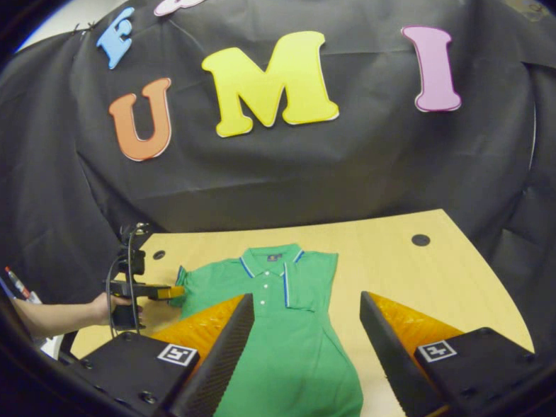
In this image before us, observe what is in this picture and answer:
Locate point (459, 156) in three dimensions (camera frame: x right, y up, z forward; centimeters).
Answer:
(56.0, 18.0, 51.8)

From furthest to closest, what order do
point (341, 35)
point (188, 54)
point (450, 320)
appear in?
point (188, 54) → point (341, 35) → point (450, 320)

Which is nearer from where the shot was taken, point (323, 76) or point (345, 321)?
point (345, 321)

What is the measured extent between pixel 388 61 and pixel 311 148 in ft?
1.207

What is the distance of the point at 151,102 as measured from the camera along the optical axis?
1.940ft

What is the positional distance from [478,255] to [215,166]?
2.705 ft

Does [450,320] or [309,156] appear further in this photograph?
[309,156]

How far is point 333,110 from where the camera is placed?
1.759ft

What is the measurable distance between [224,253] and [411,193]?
0.629 metres

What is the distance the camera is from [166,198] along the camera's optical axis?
2.524ft

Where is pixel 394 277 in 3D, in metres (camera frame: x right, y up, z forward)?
(0.270, -0.190, 0.459)

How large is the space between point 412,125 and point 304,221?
482 mm

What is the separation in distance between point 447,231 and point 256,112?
2.265 feet

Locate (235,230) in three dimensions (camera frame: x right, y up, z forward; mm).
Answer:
(-155, -91, 811)

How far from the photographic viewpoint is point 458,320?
0.943 ft

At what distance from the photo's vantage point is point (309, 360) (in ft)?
1.067

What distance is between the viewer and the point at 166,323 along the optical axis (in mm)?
446

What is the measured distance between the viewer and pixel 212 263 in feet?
2.119

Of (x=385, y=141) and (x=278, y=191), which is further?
(x=278, y=191)

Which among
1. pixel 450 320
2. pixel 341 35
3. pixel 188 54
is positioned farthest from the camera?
pixel 188 54

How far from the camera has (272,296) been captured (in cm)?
49.7

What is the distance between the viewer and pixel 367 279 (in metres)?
0.481

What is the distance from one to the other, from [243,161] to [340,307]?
20.37 inches
